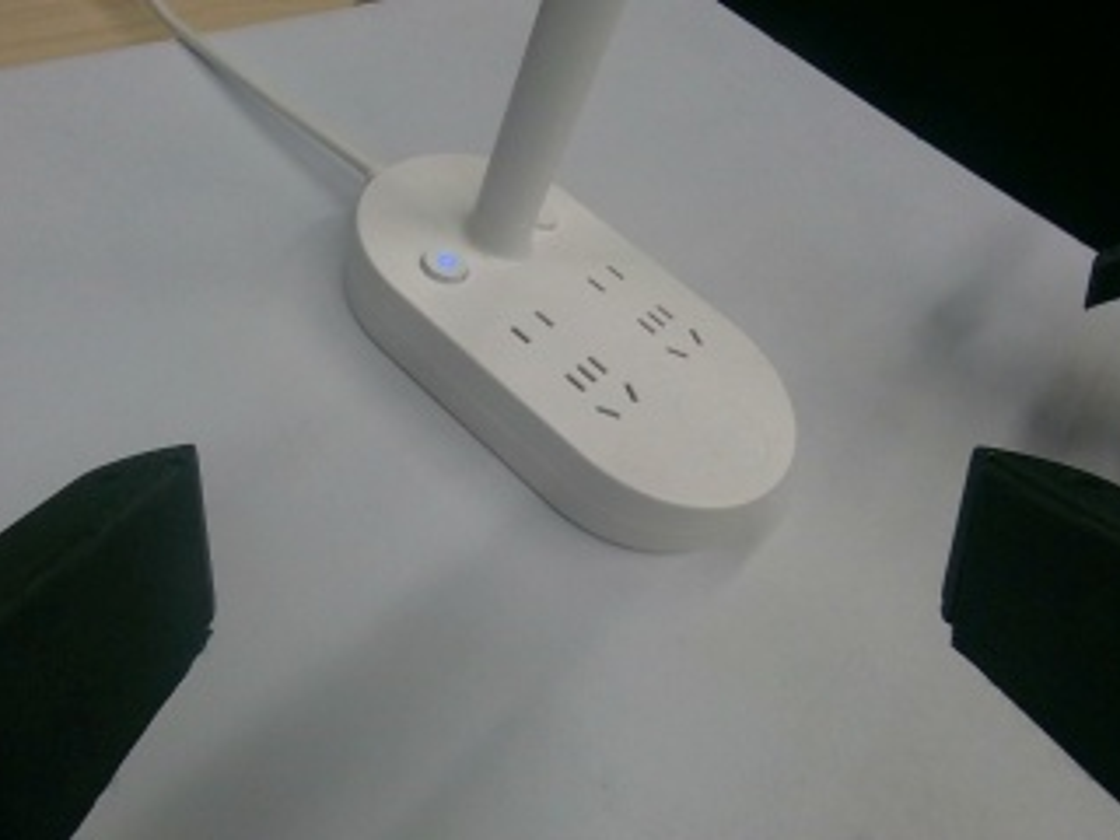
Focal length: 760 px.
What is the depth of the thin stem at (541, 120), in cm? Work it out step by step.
Physical size ≈ 2.0 cm
Edges: (509, 107), (571, 132)
Size in pixels = √((571 − 509)² + (132 − 107)²) = 67 px
Depth = focal length × physical size ÷ size in pixels = 760 × 2.0 ÷ 67 = 22.7 cm
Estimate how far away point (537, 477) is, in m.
0.246
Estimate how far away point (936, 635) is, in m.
0.267
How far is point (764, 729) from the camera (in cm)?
22.6
